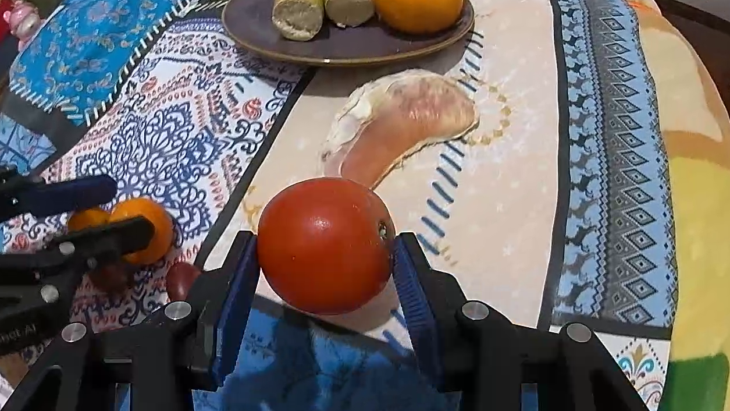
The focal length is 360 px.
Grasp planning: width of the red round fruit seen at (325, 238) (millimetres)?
About 42 millimetres.
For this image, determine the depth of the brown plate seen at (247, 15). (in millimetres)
About 263 millimetres.
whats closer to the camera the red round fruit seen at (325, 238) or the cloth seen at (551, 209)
The red round fruit.
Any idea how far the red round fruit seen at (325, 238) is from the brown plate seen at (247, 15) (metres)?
About 0.218 metres.
